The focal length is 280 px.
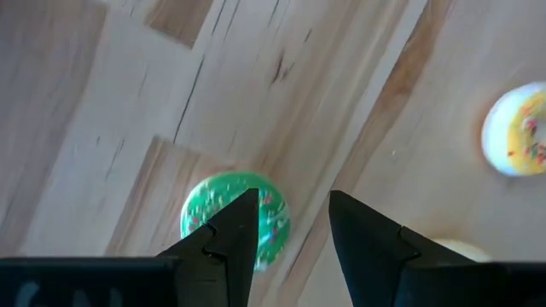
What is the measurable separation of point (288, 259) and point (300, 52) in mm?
108

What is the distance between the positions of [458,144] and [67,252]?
0.692 feet

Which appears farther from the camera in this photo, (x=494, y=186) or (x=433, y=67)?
(x=494, y=186)

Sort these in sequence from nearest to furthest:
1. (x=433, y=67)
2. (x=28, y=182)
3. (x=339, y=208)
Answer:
(x=339, y=208) < (x=28, y=182) < (x=433, y=67)

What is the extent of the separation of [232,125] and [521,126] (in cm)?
15.2

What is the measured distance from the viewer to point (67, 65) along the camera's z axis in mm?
112

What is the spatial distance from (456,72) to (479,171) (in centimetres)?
6.2

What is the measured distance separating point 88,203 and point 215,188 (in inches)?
2.29

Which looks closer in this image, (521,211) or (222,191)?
(222,191)

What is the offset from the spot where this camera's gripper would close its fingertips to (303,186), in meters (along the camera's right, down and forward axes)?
(0.005, -0.003, 0.034)

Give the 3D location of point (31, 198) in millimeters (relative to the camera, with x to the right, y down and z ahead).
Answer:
(-107, 18, 119)

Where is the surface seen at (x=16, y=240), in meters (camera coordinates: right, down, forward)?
(-0.115, 0.037, 0.122)

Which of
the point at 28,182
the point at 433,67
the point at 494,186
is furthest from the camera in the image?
the point at 494,186

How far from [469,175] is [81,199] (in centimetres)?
20.8

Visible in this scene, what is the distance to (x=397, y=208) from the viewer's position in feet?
0.520

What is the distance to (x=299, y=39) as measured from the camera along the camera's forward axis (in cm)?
12.8

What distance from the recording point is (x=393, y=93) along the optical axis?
143 mm

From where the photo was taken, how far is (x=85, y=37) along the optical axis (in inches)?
4.37

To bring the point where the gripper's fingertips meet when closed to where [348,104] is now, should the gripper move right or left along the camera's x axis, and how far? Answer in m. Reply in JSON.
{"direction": "right", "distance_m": 0.027}

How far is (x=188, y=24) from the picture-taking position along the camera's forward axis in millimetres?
118

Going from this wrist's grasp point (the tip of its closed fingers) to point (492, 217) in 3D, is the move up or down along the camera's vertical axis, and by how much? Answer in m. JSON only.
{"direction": "down", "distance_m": 0.020}

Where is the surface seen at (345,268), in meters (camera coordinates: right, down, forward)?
(0.023, 0.037, 0.091)

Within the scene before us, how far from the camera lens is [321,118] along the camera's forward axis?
138 millimetres

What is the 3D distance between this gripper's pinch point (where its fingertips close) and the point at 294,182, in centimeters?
3.3

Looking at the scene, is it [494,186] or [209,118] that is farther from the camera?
[494,186]

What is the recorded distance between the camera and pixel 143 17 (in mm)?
114

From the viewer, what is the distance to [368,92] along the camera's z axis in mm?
140
